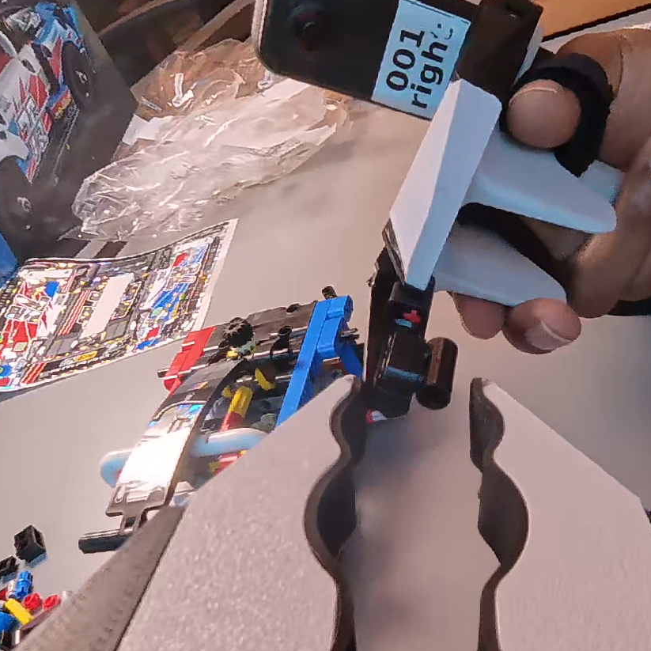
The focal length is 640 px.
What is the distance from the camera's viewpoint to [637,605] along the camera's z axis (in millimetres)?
69

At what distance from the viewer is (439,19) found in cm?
26.8

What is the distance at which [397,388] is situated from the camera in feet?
0.433

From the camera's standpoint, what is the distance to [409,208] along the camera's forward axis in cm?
16.6

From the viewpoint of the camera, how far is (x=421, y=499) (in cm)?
24.9

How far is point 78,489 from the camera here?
0.359 meters
